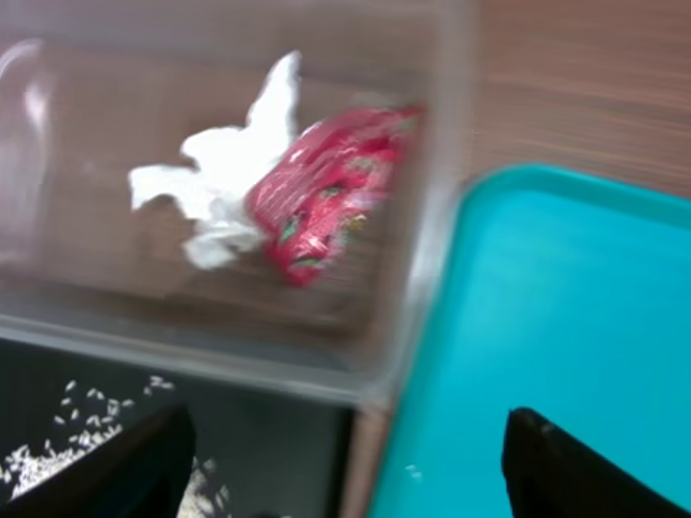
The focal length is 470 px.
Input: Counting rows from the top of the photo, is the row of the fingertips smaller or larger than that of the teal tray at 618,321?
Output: larger
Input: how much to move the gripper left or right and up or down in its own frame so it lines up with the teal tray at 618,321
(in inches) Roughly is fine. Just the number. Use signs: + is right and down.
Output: (6, 3)
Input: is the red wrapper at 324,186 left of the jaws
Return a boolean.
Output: true
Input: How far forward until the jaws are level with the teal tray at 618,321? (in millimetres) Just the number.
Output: 169
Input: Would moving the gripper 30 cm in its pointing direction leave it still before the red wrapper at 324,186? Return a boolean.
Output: false
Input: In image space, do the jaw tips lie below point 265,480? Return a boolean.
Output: false
